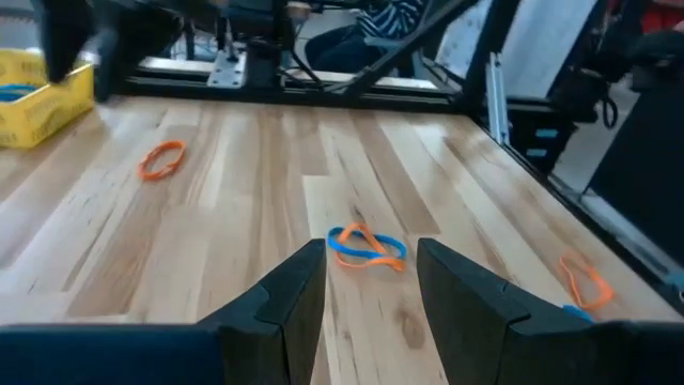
How far is pixel x=414, y=28 from me, looking through this camera (cm)?
164.3cm
If you measured from the camera, how much farther would pixel x=228, y=157 be than pixel x=399, y=233 (cm)?
6.8cm
Depth reading at pixel x=307, y=104 (cm)?
55.9cm
Range to pixel x=651, y=250 (cm)?
174.7cm
Would you say pixel x=398, y=293 is behind pixel x=493, y=213, depth-wise, from the camera's view? Yes or no?
no
Between pixel x=307, y=104 and pixel x=399, y=233, how far is it (cm)?
30.8cm
Taking depth into account, what's the distance between pixel x=651, y=250 and pixel x=493, y=213 (cm)?
197.0cm
